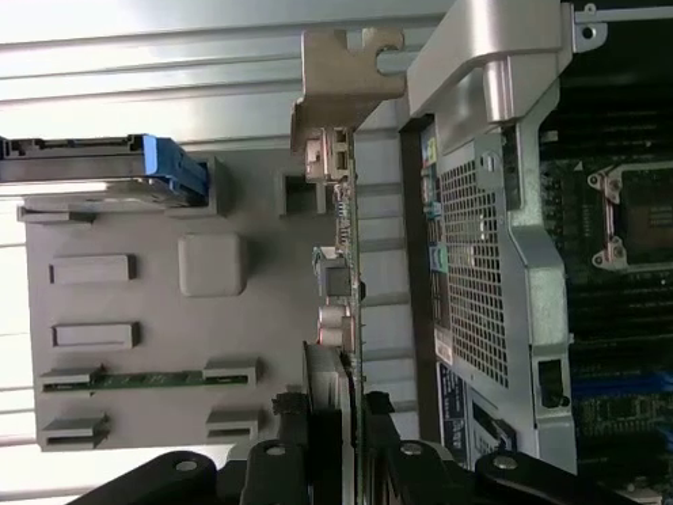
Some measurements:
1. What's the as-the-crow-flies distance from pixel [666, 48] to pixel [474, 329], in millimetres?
177 mm
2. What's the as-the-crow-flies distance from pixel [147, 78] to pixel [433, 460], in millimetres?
354 mm
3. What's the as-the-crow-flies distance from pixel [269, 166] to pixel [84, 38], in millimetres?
163 mm
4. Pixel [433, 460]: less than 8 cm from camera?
no
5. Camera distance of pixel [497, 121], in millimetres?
234 mm
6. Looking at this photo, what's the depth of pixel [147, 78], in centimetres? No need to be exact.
38 cm
